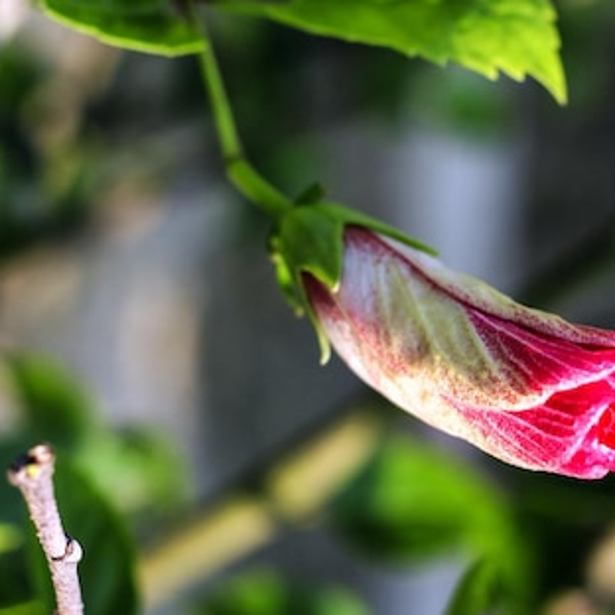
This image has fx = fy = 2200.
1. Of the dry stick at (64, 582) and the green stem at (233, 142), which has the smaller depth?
The dry stick
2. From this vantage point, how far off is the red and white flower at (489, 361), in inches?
13.6in
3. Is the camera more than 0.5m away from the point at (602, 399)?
No
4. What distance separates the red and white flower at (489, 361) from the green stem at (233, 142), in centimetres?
8.2cm
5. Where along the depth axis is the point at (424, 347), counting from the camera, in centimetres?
35.3cm
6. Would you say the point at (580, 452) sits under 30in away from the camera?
Yes
